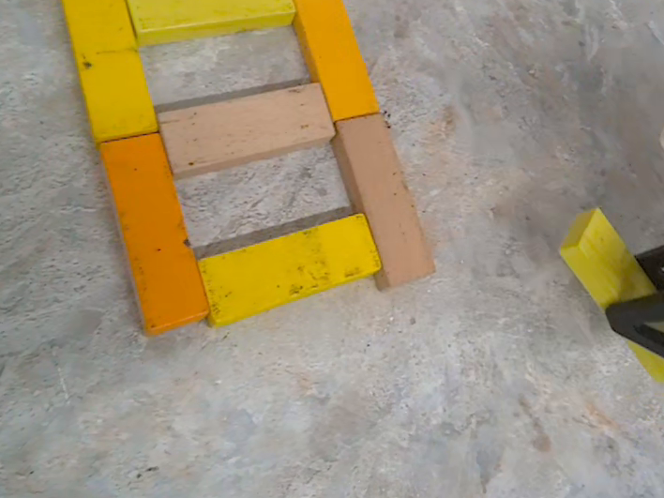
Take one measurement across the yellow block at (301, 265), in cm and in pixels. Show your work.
Actual span: about 8.5 cm
Endpoints: (207, 293), (373, 244)
Apparent span = sqrt((373 - 207)^2 + (293 - 244)^2) = 173 px
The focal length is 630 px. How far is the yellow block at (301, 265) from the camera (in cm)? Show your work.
Depth = focal length * actual span / apparent span = 630 * 8.5 / 173 = 31.0 cm
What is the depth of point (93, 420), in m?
0.266
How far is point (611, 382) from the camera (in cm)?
36.4
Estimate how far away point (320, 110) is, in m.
0.339
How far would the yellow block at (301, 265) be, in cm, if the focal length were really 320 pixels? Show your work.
Depth = focal length * actual span / apparent span = 320 * 8.5 / 173 = 15.7 cm
